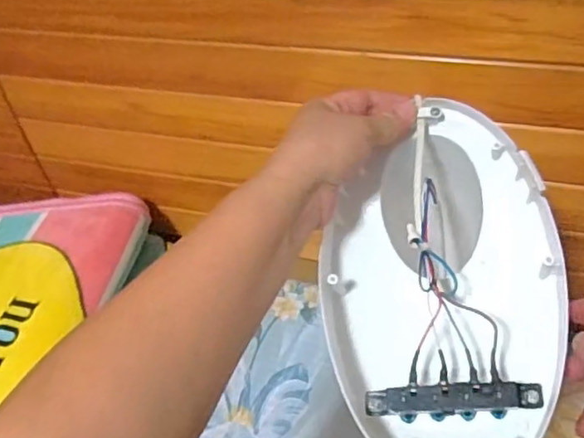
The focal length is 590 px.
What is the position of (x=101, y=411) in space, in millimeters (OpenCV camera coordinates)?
(-80, 81, 262)

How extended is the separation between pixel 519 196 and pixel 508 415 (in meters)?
0.135

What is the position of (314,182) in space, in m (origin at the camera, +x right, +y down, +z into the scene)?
(0.013, -0.021, 0.339)

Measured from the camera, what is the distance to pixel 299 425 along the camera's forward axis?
26.28 inches

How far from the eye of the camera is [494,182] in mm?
382

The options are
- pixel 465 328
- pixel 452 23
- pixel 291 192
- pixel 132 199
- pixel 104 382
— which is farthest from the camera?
pixel 132 199

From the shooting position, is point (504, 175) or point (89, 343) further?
point (504, 175)

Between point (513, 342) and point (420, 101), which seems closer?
point (513, 342)

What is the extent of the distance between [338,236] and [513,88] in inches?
9.37

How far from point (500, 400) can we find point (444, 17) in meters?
0.319

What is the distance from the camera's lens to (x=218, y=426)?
69.2 cm

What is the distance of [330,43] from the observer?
1.743 ft

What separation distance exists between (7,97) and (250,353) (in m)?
0.432

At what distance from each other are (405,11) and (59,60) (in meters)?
0.425

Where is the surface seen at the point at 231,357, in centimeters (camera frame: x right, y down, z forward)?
(-3.0, 7.1, 31.2)

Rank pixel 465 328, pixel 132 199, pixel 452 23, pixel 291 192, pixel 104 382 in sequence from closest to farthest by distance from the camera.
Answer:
pixel 104 382
pixel 291 192
pixel 465 328
pixel 452 23
pixel 132 199

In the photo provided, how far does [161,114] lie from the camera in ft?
2.223

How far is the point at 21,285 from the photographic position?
65.3cm

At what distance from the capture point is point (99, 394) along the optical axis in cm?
26.4

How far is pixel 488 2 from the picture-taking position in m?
0.475

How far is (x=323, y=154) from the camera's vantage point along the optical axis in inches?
13.40

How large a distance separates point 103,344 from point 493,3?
39.8 cm

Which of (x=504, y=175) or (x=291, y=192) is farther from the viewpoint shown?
(x=504, y=175)
